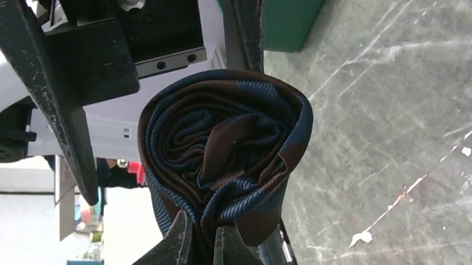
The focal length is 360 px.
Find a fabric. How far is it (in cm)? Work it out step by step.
Pixel: (225, 126)
Endpoints: (138, 138), (284, 192)
Apparent size = √((284 - 138)² + (192 - 138)²) = 156 px
Physical size ≈ 6.2 cm
Distance = focal length · physical size / apparent size = 360 · 6.2 / 156 = 14.3 cm
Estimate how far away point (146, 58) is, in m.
0.218
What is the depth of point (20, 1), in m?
0.156
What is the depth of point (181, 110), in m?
0.147
